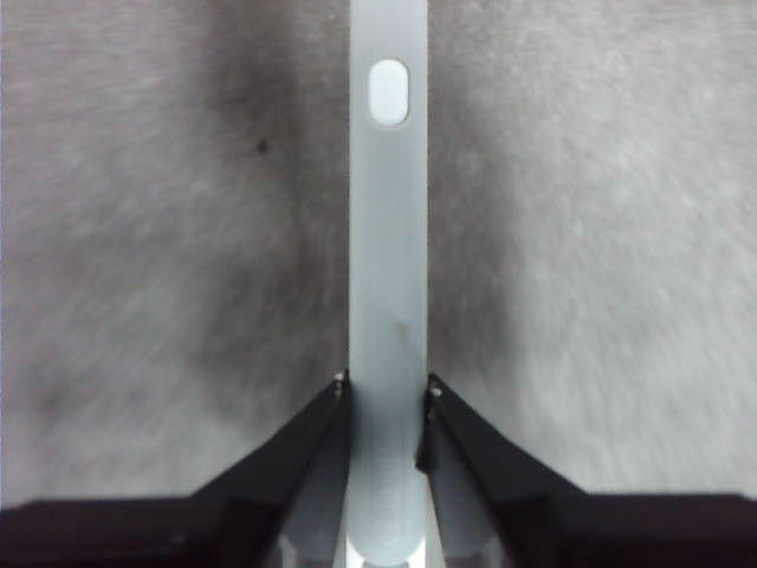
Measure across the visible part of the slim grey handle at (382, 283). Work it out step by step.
Real size ≈ 1.7 cm
Edges: (350, 283), (428, 284)
Size in the image = √((428 - 350)² + (284 - 283)²) = 78 px
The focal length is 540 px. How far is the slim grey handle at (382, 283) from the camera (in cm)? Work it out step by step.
Depth = focal length · real size / size in the image = 540 · 1.7 / 78 = 11.8 cm
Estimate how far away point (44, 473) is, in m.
0.147
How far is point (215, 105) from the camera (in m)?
0.166
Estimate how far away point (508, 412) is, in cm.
16.5
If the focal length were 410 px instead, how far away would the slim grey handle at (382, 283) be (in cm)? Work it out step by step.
Depth = focal length · real size / size in the image = 410 · 1.7 / 78 = 8.9 cm
